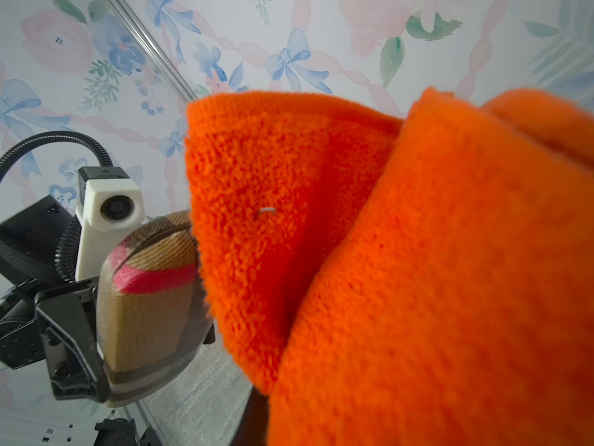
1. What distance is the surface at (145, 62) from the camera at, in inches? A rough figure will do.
Approximately 31 inches.
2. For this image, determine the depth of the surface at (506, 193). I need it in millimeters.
Approximately 49 millimeters.
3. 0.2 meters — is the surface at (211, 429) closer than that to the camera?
No.
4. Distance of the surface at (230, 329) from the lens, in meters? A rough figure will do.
Approximately 0.06 meters.
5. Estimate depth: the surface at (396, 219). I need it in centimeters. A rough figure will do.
Approximately 6 centimeters.
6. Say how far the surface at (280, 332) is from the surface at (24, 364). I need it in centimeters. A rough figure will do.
Approximately 36 centimeters.
